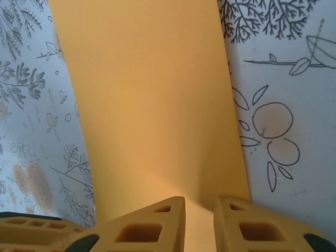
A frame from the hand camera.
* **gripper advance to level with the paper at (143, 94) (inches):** 1.1
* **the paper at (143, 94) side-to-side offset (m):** left: 0.024
